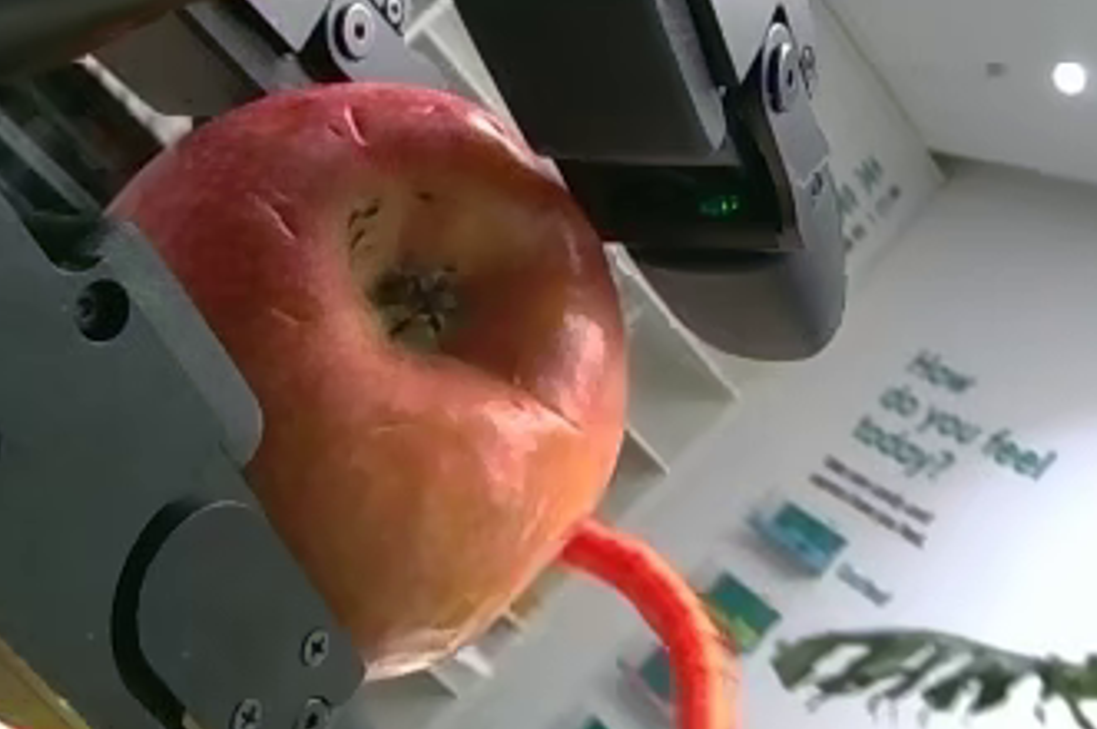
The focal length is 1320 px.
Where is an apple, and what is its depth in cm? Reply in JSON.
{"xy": [405, 289], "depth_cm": 13.6}
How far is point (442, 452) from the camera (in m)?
0.12
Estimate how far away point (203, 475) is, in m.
0.10
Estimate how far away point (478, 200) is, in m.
0.14
